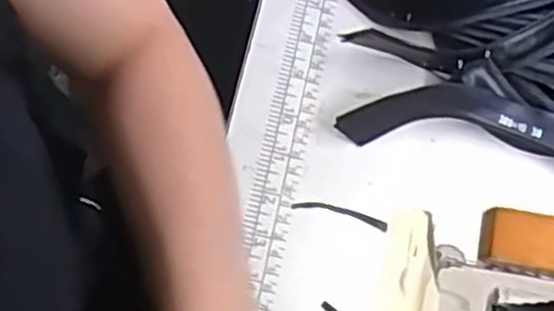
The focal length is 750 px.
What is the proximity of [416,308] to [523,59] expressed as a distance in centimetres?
15.4

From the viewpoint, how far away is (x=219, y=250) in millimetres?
308

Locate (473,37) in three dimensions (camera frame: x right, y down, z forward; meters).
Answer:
(0.113, -0.068, 0.434)

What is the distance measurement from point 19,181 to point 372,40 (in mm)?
222

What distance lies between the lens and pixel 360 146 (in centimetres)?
43.1

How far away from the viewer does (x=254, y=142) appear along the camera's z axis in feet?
1.412

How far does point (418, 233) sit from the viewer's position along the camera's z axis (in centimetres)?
41.5

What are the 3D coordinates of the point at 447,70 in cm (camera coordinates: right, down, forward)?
(10.0, -5.0, 44.1)

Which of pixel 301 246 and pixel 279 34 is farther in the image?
pixel 279 34

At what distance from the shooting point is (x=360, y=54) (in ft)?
1.505

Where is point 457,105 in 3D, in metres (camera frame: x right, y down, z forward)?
(0.101, -0.028, 0.422)

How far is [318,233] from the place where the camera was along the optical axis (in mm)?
415

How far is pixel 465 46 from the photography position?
0.437 metres

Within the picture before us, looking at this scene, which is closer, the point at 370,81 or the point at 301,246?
the point at 301,246

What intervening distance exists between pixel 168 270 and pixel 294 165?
0.145 meters

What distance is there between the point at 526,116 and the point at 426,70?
6.4cm

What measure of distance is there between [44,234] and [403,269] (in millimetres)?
193

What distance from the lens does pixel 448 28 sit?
439 mm

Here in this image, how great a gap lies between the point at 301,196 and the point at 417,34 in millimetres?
121

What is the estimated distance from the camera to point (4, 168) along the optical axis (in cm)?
29.1
